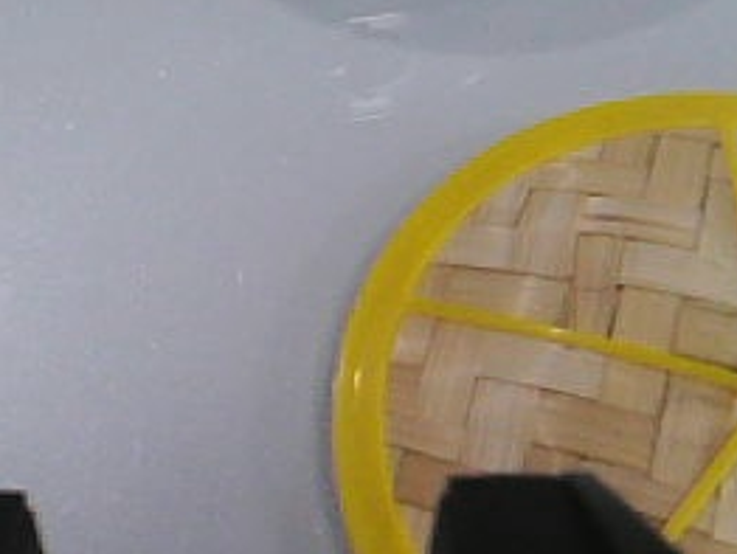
Input: the depth at the spot at pixel [293, 487]?
Output: 39.7 cm
Input: please estimate depth for the spot at pixel [265, 473]
Output: 39.9 cm
Input: Of the spot at pixel [206, 130] and the spot at pixel [544, 296], which lies nearer to the camera?
Output: the spot at pixel [544, 296]
Input: At what distance from the camera does the spot at pixel [130, 392] appear?
Output: 41.1 cm
